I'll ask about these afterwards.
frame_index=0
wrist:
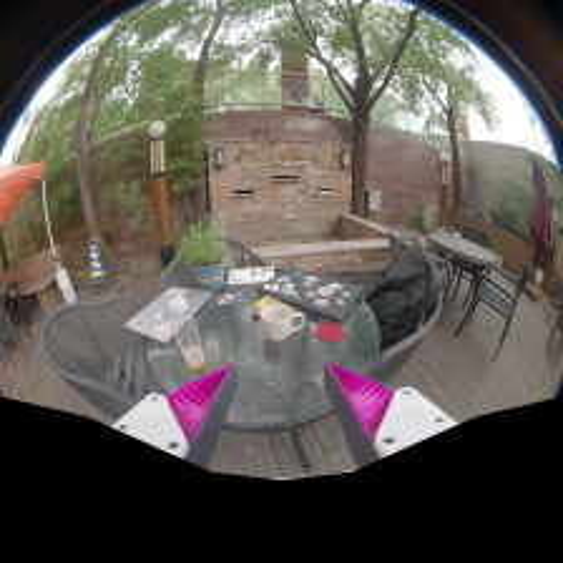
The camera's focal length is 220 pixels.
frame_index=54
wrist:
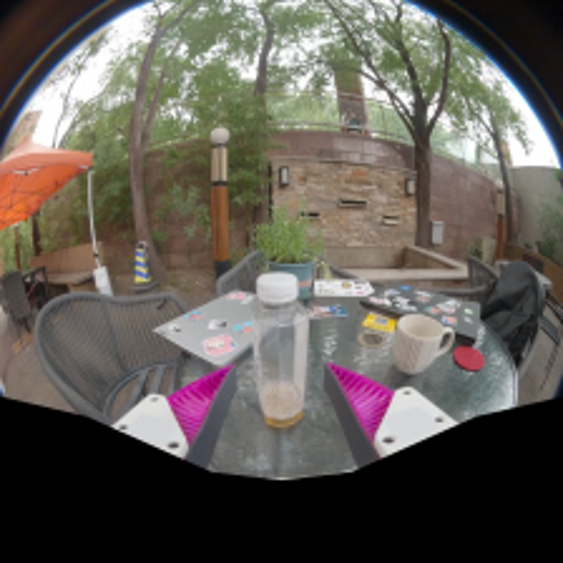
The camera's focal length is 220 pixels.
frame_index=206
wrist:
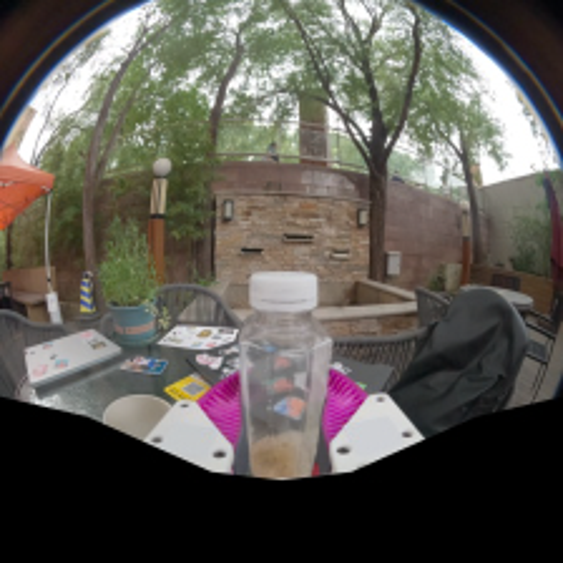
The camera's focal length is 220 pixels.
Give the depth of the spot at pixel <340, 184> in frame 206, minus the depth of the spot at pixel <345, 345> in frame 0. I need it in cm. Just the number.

275

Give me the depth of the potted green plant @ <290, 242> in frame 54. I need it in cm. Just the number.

67

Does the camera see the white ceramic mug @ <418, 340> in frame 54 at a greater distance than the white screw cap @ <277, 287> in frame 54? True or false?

True.

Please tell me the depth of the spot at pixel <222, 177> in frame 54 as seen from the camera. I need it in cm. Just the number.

231

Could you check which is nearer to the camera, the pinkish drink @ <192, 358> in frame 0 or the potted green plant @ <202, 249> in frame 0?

pinkish drink

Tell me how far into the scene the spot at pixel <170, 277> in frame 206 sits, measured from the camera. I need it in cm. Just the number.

307

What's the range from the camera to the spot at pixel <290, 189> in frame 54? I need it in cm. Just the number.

320

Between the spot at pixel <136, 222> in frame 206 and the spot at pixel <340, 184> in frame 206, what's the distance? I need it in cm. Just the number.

326

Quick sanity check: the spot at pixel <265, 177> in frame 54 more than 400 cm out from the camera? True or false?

False.

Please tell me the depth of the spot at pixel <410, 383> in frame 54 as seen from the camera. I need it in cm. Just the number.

31

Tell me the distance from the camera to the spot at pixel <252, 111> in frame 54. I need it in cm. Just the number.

231

